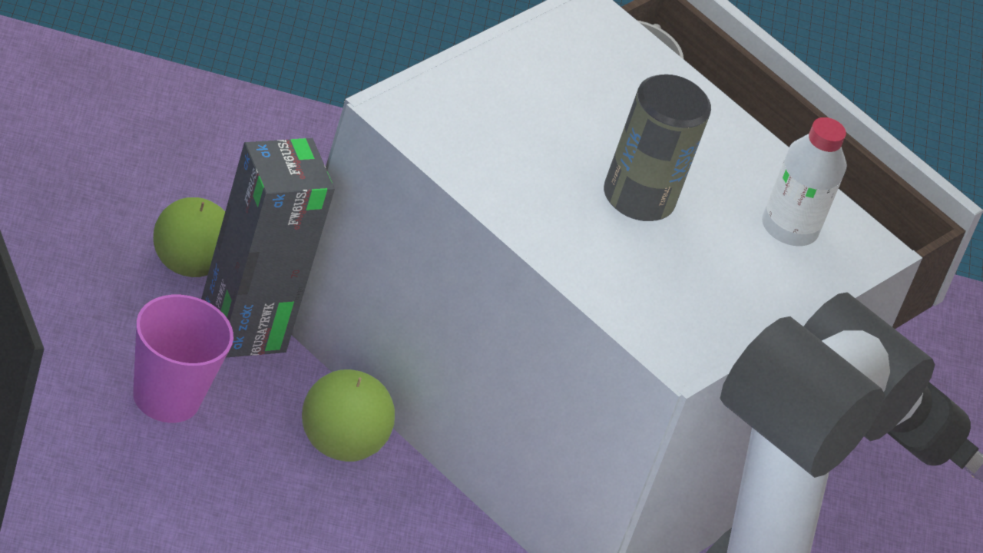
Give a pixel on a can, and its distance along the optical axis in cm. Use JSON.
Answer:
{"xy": [656, 147], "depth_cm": 357.6}

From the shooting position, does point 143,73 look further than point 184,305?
Yes

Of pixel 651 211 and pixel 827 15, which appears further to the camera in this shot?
pixel 827 15

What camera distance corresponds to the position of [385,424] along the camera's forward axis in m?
3.707

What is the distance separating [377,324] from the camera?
3.744m

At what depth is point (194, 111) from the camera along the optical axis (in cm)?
402.5

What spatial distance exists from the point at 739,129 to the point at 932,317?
413mm

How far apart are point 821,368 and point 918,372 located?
29.4cm

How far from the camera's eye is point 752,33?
153.05 inches

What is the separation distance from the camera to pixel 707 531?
374.9 cm

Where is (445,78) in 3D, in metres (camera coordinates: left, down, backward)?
(0.041, -0.177, -3.712)

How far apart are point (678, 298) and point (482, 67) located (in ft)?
1.013

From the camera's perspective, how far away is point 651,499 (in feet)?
11.776

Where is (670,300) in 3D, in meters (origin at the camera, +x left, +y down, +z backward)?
(-0.154, 0.021, -3.576)

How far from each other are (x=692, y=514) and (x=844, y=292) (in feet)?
0.794

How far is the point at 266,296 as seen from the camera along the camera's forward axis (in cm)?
375.3

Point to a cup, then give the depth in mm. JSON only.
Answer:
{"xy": [177, 355], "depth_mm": 3750}

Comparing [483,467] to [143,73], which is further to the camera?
[143,73]

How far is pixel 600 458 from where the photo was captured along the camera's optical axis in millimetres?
3597
